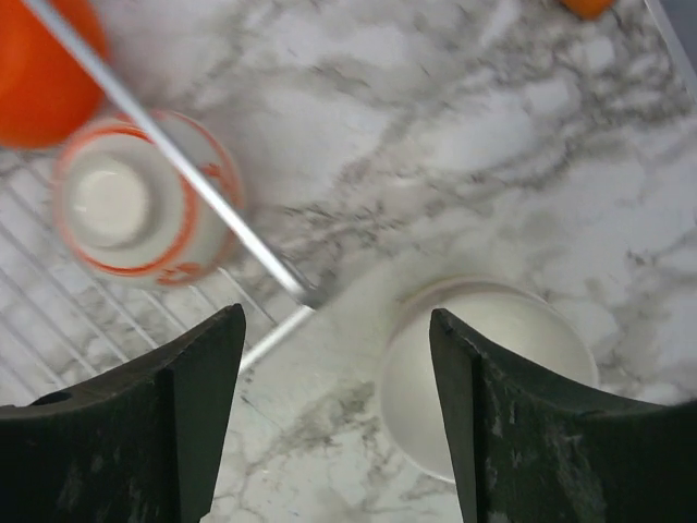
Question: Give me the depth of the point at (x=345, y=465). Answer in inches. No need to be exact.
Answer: Roughly 13 inches.

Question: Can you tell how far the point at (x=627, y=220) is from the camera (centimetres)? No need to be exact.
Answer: Roughly 31 centimetres.

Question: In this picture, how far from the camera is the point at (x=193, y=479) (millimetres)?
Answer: Roughly 103 millimetres.

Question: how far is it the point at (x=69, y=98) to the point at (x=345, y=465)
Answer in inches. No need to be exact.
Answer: Roughly 13 inches.

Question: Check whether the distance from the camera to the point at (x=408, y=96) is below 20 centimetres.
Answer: No.

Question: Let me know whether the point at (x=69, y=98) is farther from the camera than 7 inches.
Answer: Yes.

